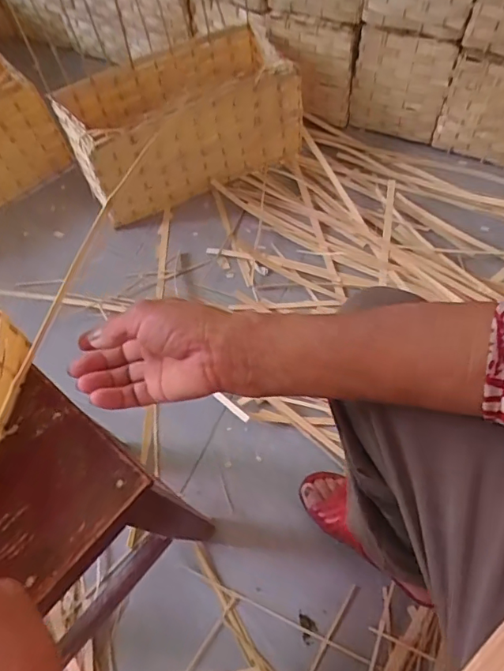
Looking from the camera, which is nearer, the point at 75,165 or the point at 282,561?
the point at 282,561

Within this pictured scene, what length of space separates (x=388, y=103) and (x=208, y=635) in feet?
3.293

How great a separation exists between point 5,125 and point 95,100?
186 mm

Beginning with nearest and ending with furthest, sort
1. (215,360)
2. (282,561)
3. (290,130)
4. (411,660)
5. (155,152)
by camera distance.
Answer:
1. (215,360)
2. (411,660)
3. (282,561)
4. (155,152)
5. (290,130)

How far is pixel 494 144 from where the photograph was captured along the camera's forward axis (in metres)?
0.951

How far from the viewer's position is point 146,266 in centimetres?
100.6

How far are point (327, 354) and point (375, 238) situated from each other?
66.8cm

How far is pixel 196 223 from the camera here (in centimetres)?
103.6

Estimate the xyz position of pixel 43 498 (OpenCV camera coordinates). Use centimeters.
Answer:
(-17.7, 13.8, 43.3)

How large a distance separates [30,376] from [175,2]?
3.155 ft

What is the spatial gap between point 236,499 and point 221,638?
7.24 inches

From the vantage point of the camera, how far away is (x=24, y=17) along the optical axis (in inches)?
54.90

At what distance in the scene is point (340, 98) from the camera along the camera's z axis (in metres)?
1.106

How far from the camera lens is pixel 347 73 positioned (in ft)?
3.478

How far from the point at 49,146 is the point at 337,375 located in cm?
99.8

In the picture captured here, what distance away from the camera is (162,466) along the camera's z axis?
0.818 m

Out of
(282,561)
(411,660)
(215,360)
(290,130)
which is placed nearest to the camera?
(215,360)

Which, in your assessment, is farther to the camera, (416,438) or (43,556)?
(43,556)

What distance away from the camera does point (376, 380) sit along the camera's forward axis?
32.6 cm

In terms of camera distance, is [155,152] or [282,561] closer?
[282,561]

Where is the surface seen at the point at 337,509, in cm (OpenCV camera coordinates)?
(12.1, 24.7, 72.2)

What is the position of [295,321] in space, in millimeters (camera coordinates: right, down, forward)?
(29, -9, 342)

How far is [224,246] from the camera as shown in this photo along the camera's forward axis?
3.298 ft
